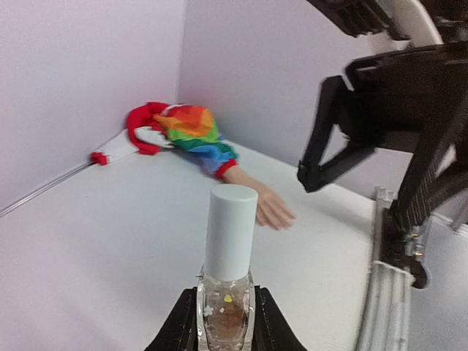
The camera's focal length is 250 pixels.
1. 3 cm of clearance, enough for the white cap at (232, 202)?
Yes
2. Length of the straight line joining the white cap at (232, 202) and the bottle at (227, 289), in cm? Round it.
3 cm
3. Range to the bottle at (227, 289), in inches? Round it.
3 in
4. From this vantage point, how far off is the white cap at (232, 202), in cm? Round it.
7 cm
